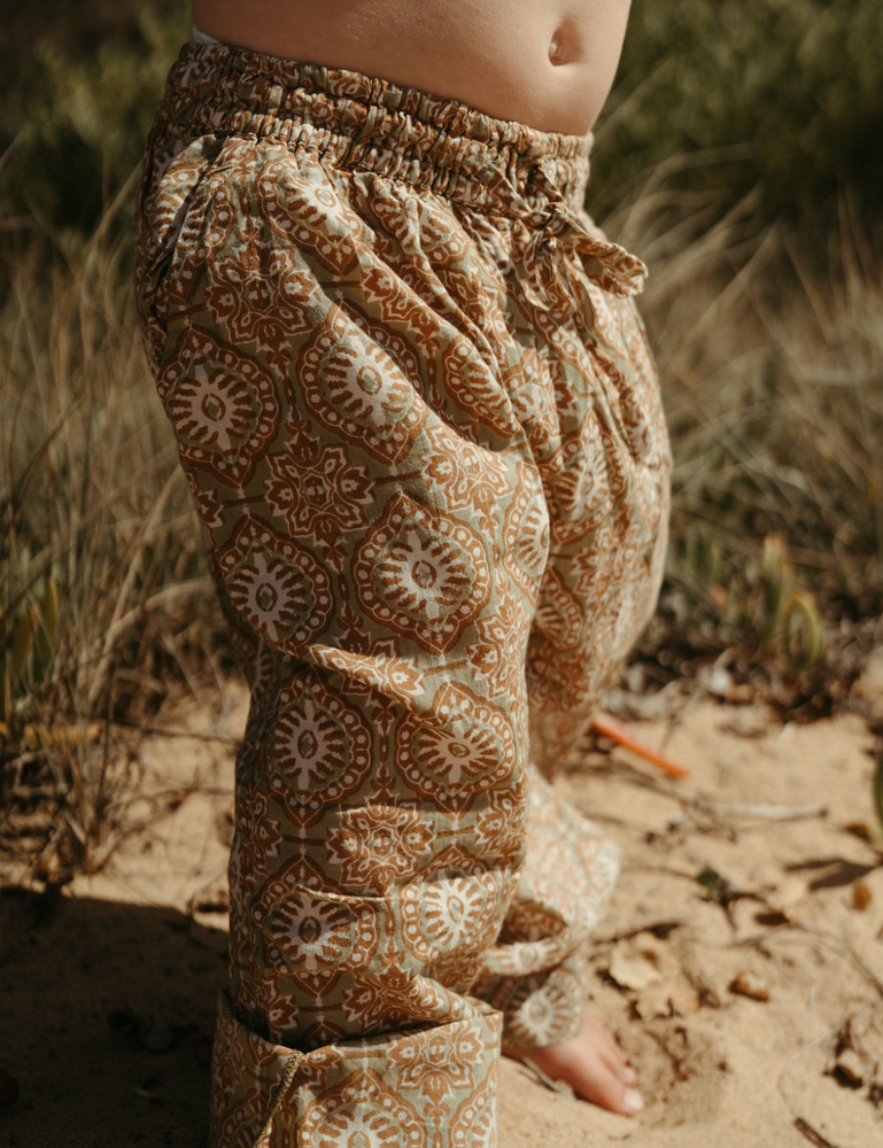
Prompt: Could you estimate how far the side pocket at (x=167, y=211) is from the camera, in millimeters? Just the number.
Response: 625

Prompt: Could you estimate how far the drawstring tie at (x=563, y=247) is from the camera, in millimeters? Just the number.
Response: 663

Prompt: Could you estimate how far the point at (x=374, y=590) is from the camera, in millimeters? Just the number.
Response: 622

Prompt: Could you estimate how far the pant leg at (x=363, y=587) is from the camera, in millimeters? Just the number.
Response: 623

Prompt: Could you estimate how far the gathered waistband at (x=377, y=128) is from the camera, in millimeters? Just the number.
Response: 624

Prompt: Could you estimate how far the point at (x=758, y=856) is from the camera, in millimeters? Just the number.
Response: 978

